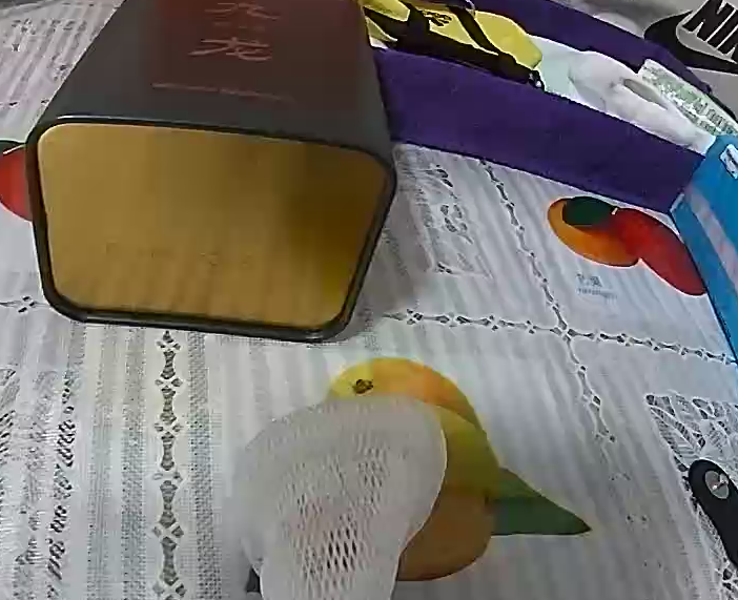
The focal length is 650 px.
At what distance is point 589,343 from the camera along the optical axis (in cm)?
20.9

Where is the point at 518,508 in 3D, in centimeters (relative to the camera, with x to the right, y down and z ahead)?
(3.8, 5.0, 15.3)

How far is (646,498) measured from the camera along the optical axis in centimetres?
16.7

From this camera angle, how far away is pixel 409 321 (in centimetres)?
19.1

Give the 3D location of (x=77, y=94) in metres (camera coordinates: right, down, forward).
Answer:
(-0.062, -0.050, 0.129)

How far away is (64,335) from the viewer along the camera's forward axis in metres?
0.156

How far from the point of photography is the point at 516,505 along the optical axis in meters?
0.153

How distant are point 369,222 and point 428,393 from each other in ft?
0.168

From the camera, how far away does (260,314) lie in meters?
0.168

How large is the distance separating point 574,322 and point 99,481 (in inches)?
6.24

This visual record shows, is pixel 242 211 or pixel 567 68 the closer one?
pixel 242 211

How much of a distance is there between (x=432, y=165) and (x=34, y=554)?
0.205m

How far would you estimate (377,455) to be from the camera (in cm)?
10.7

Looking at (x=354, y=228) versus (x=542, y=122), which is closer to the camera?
(x=354, y=228)

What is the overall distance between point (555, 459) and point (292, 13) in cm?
15.0

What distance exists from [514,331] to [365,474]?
0.110 meters

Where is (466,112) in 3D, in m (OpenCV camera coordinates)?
(0.040, -0.080, 0.261)

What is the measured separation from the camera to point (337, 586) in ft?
0.282

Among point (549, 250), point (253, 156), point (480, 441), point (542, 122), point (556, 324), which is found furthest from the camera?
point (542, 122)

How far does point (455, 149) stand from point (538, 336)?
104 millimetres

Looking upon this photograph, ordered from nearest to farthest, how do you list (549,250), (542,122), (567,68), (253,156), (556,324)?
(253,156), (556,324), (549,250), (542,122), (567,68)

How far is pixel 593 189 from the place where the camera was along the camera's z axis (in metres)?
0.288

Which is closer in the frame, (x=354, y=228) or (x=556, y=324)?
(x=354, y=228)
